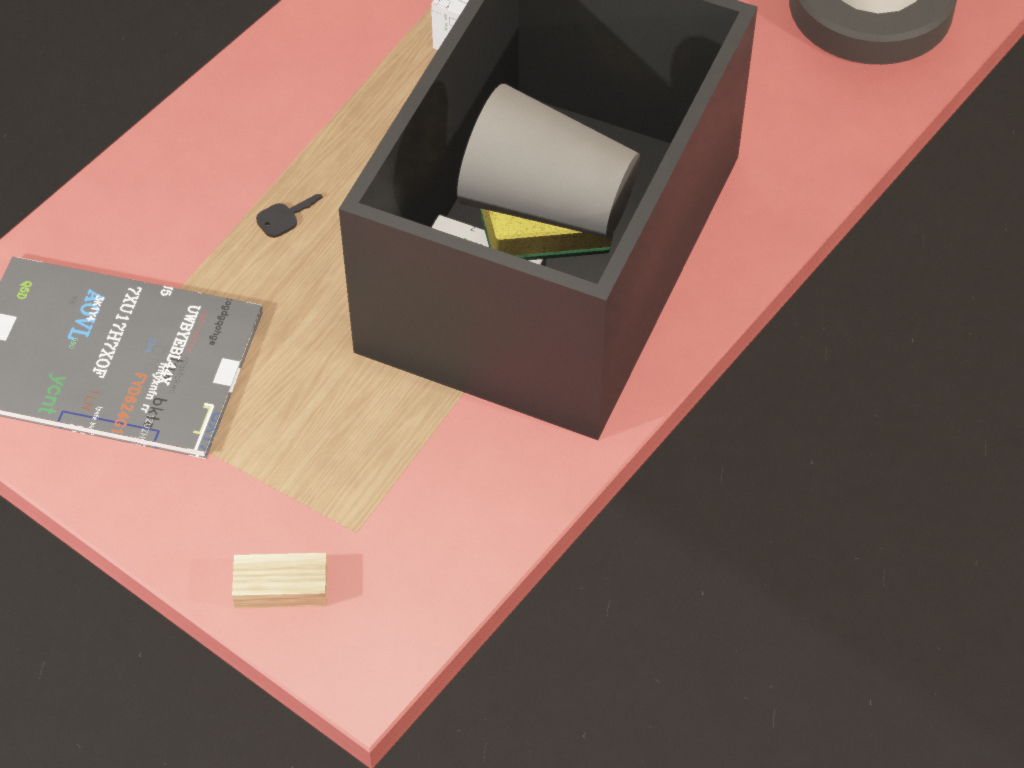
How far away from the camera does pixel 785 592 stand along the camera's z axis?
7.442ft

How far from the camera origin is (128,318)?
1.63m

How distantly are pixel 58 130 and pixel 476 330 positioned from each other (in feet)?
4.14

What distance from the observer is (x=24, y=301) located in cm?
164.2

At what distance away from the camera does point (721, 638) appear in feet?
7.34

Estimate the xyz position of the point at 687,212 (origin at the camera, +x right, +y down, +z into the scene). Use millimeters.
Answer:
(132, -129, 1610)

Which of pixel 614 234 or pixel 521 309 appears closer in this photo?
pixel 521 309

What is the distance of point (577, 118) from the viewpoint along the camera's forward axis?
175.8 centimetres

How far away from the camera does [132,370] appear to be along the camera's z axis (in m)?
1.60

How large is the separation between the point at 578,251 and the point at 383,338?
15.8 cm

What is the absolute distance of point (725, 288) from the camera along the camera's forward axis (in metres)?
1.66

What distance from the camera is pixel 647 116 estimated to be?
172.8 cm

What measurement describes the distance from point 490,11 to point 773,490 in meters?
0.87

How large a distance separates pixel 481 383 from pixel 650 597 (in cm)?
73.7

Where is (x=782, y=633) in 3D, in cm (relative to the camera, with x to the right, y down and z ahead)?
(28.2, 26.0, 224.0)

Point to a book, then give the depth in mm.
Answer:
(119, 355), 1612 mm

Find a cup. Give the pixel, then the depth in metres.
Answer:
(545, 167), 1.495 metres

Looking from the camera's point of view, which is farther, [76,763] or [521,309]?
[76,763]
